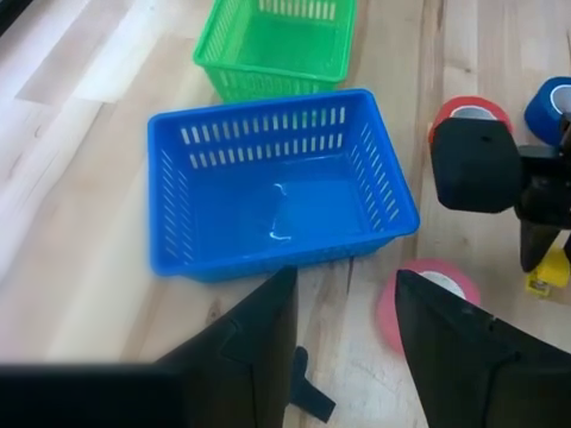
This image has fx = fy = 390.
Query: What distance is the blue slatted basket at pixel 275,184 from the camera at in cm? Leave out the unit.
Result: 30.0
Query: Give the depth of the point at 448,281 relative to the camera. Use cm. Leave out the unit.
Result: 23.8
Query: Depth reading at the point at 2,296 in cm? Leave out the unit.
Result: 26.7
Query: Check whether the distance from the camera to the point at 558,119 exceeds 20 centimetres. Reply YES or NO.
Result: YES
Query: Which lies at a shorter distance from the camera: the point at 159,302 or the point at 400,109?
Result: point at 159,302
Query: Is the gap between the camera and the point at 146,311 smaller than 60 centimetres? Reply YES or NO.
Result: YES
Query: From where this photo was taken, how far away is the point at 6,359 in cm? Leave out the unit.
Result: 24.7
